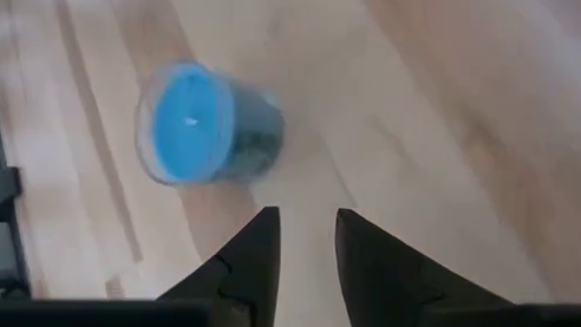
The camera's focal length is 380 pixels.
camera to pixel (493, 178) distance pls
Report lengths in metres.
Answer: roughly 0.13 metres
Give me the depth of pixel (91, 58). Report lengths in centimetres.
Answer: roughly 26 centimetres
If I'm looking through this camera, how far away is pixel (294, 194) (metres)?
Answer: roughly 0.17 metres
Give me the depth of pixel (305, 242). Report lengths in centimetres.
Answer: roughly 16 centimetres
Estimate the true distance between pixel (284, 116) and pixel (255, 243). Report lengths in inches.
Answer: roughly 4 inches
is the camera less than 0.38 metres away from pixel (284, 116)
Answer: yes
